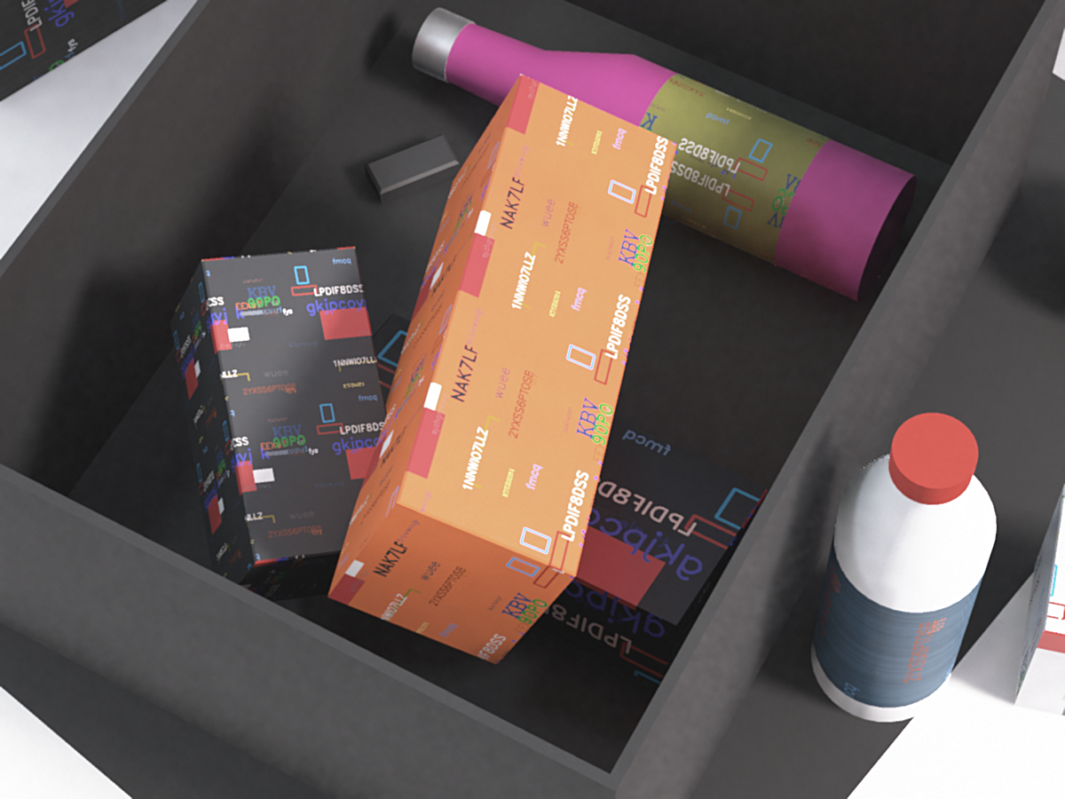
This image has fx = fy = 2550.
the box seen at <279, 412> camera range (inches)	38
the spot at pixel <756, 420> to the spot at pixel <66, 501> depth separation (inches)	8
d(the box seen at <279, 412>, the bottle seen at <903, 573>) (inches)	9
lens-to-bottle seen at <903, 573> distance (inches)	36
